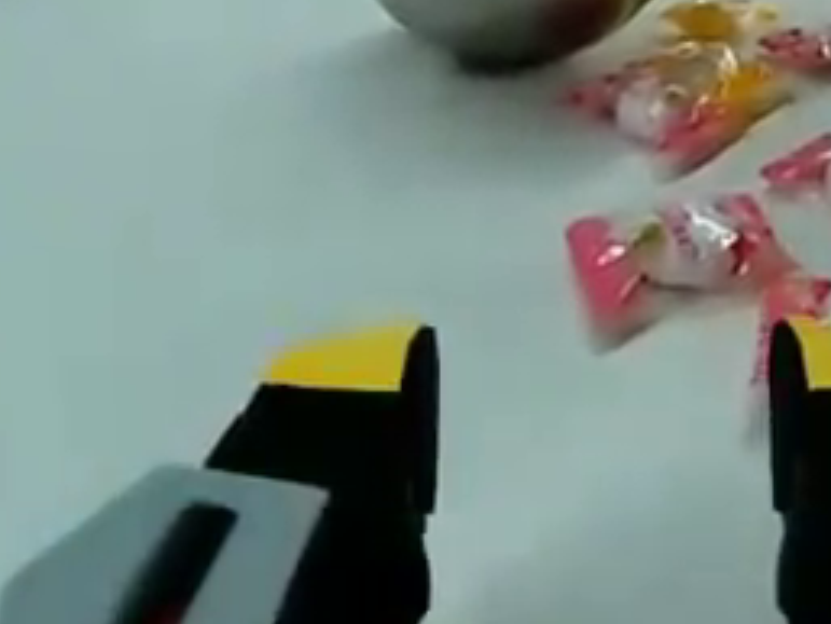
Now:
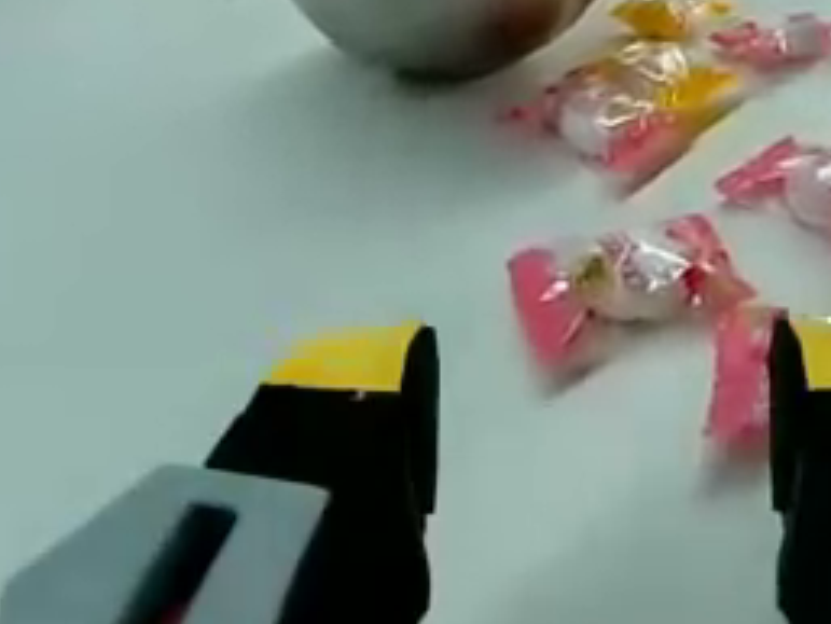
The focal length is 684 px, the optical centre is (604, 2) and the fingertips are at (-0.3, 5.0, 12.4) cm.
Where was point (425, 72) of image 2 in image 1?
[485, 58]
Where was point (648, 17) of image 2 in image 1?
[698, 20]
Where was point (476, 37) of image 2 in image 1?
[539, 24]
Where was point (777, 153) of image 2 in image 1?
[819, 146]
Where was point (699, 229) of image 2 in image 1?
[747, 207]
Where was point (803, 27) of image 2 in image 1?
out of view
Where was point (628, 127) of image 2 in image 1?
[682, 116]
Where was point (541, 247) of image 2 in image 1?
[598, 217]
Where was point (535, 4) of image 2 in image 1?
out of view
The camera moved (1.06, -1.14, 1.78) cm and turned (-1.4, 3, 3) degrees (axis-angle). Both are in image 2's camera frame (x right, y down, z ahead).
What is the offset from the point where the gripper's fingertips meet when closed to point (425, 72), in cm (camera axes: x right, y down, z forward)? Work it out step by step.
Same point in image 1: (485, 58)
Lens distortion: too large to triangulate
Estimated depth ≈ 32.0 cm
Right of the camera ≈ -8.6 cm
Down from the camera ≈ 3.4 cm
Offset = (right, down, depth) - fingertips = (-8.6, 3.4, 32.0) - (-0.3, 5.0, 12.4) = (-8.3, -1.6, 19.6) cm
Between the fingers? no
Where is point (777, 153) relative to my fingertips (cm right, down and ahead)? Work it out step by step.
Same point in image 1: (819, 146)
Lens distortion: small
Corrected for the turn = (819, 146) rotated by (1.4, -3, -3) degrees = (786, 116)
Disparity in y = 116 - 153 = -37 px
Pixels from centre = 116 - 2 = 114 px
Depth = (focal length × move down - pixels from centre × move ahead) / disparity = (684 × (-1.14) - 114 × 1.78) / (-37) = (-779.76 - 202.92) / (-37) = -982.68 / (-37) = 26.6 cm
Right of the camera ≈ 7.0 cm
Down from the camera ≈ 6.1 cm
Offset = (right, down, depth) - fingertips = (7.0, 6.1, 26.6) - (-0.3, 5.0, 12.4) = (7.3, 1.1, 14.2) cm
Between the fingers? no
